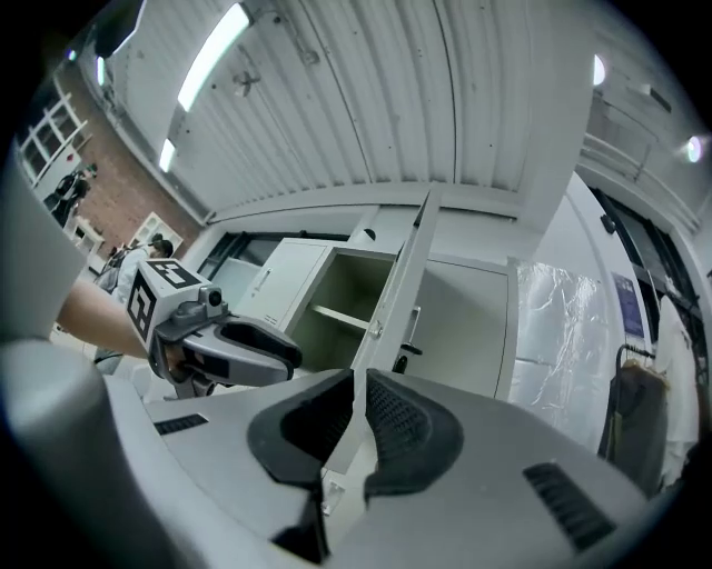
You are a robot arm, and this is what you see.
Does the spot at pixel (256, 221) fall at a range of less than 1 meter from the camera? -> nope
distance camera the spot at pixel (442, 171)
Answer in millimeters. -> 1103 millimeters
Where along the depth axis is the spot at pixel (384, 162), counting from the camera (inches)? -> 48.6 inches
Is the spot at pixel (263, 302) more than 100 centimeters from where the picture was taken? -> nope
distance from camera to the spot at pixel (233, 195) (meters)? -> 2.450 meters
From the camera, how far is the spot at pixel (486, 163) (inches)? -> 34.5 inches
